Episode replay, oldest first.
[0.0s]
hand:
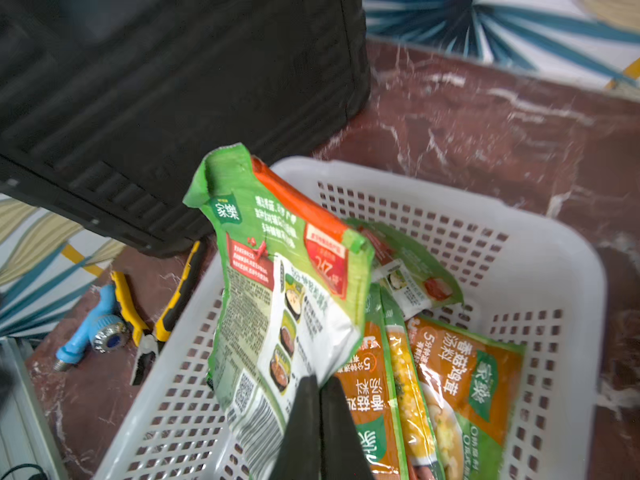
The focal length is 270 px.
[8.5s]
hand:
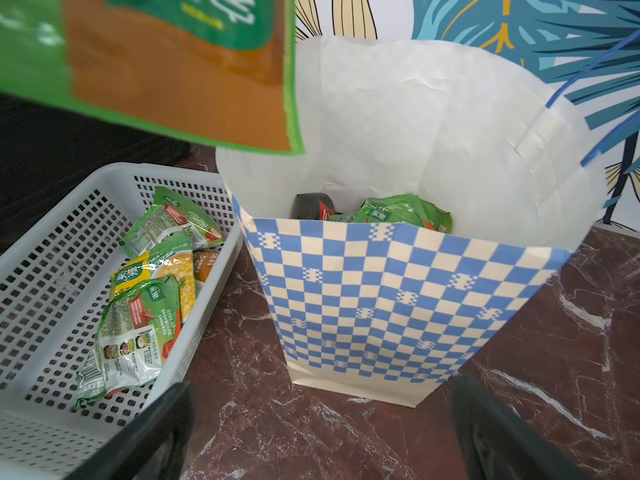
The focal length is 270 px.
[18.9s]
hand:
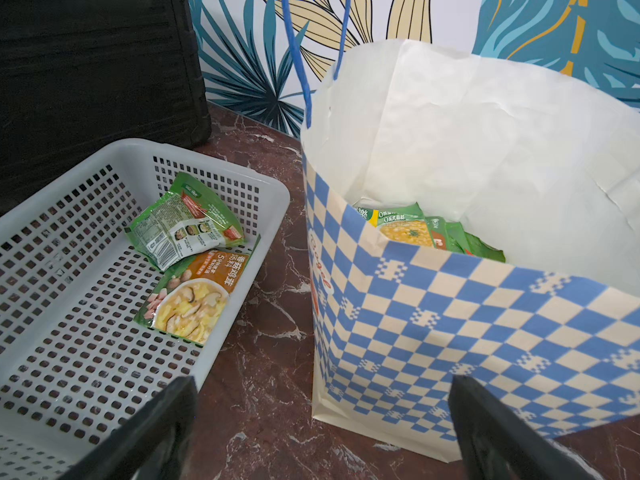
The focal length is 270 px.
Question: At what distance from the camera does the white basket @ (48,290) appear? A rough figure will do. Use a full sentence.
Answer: Measured from the camera, the white basket @ (48,290) is 0.32 metres away.

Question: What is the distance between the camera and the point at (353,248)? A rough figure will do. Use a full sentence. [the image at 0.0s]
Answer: The scene depth at the point at (353,248) is 0.08 metres.

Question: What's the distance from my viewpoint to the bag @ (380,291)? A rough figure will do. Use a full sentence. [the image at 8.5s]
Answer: The bag @ (380,291) appears at a camera distance of 0.17 metres.

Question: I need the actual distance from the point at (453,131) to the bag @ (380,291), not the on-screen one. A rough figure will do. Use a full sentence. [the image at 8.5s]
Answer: A straight line from the point at (453,131) to the bag @ (380,291) would be 0.25 metres long.

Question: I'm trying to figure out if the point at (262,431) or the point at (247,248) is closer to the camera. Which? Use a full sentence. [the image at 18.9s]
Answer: Of the two, the point at (262,431) and the point at (247,248), the one nearest the camera is the point at (262,431).

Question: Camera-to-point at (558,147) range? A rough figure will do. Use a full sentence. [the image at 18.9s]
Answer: In camera coordinates, the point at (558,147) has a depth of 0.26 metres.

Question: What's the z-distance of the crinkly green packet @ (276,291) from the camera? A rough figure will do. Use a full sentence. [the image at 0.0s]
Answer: The crinkly green packet @ (276,291) appears at a camera distance of 0.13 metres.

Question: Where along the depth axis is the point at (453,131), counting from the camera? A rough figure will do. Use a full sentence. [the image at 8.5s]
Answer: The point at (453,131) appears at a camera distance of 0.33 metres.

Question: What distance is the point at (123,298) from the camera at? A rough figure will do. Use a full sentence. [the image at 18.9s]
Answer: The distance from the camera to the point at (123,298) is 0.35 metres.

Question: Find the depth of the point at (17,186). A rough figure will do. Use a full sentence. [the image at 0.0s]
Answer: The distance from the camera to the point at (17,186) is 0.22 metres.

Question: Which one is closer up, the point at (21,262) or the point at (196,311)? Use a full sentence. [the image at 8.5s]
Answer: Out of the point at (21,262) and the point at (196,311), closest to the camera is the point at (196,311).

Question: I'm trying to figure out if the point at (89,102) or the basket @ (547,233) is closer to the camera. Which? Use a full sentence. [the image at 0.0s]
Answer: When the point at (89,102) and the basket @ (547,233) are compared by distance to the camera, the closer is the basket @ (547,233).

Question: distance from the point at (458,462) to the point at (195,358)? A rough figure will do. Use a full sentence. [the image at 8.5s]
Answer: The point at (195,358) lies at a distance from the point at (458,462) of about 0.34 metres.

